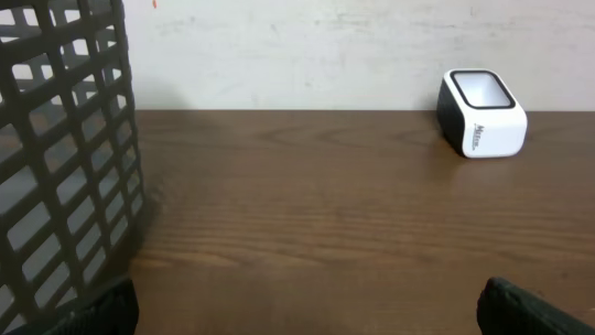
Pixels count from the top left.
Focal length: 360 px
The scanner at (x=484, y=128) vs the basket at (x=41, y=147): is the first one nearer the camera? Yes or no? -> No.
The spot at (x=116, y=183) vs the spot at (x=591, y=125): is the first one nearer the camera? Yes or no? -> Yes.
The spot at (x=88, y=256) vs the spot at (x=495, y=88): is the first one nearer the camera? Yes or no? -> Yes.
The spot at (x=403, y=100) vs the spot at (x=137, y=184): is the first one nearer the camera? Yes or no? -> No.
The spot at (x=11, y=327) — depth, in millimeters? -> 184
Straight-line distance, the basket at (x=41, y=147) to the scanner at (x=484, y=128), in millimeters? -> 450
